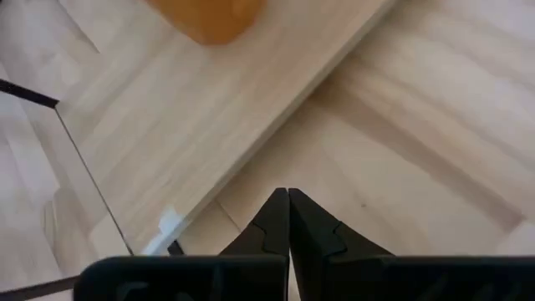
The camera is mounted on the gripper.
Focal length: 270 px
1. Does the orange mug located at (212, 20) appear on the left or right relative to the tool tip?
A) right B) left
B
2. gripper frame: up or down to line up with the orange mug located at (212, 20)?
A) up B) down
A
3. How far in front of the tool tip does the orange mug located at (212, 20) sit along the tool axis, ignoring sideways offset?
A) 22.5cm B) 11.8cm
B
